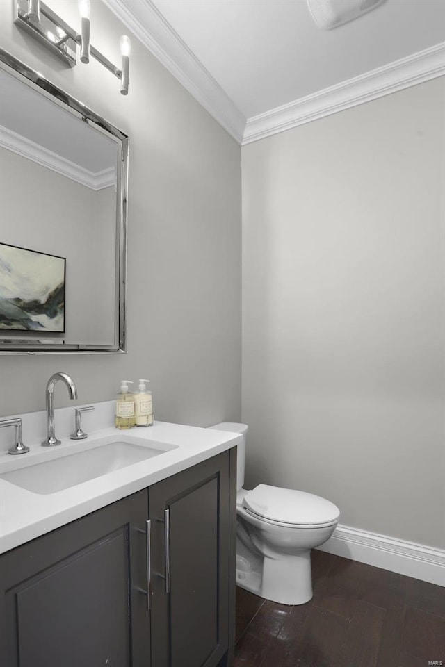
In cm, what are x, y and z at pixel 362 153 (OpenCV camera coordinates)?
(78, -101, 214)

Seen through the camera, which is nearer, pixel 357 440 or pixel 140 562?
pixel 140 562

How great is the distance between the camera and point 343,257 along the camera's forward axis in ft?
7.20

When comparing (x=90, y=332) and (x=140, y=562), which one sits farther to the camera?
(x=90, y=332)

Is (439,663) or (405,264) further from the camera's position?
(405,264)

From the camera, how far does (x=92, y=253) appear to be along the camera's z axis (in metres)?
1.45

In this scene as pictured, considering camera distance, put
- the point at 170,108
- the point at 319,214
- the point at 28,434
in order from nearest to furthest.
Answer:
the point at 28,434, the point at 170,108, the point at 319,214

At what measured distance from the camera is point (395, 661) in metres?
1.41

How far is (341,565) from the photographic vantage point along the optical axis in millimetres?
2055

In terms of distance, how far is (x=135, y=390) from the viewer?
64.3 inches

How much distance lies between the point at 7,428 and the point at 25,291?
42 cm

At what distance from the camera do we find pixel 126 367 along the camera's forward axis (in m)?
1.61

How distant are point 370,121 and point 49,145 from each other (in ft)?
5.62

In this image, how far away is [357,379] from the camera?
2.14 metres

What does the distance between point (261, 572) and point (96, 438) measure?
1.16m

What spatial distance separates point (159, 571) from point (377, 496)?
1485 mm

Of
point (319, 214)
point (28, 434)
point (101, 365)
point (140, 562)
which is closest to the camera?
point (140, 562)

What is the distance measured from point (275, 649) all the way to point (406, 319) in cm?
159

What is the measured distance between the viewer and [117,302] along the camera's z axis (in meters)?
1.54

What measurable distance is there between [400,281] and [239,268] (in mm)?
962

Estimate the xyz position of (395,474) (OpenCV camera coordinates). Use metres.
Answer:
(0.91, 0.75, 2.03)

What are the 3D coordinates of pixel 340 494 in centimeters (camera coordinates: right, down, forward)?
(67, 91, 217)

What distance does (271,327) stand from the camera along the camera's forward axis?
2420 millimetres
